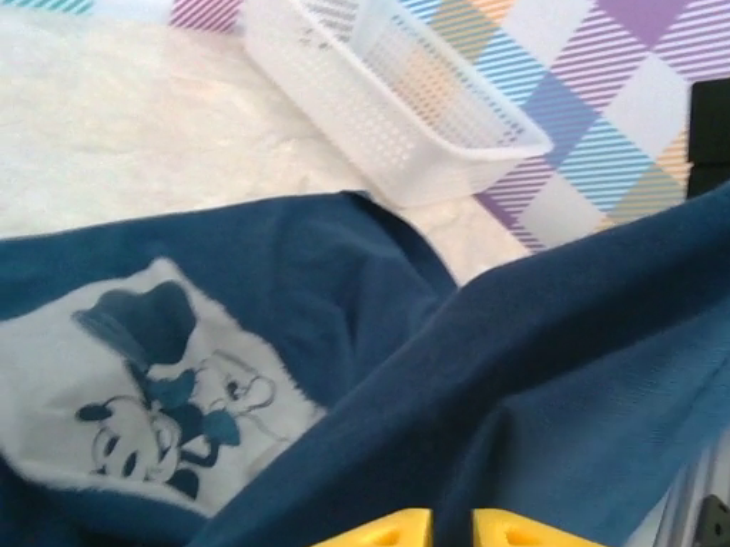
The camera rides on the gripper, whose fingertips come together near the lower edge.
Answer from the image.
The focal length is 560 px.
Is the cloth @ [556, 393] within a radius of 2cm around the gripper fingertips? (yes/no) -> No
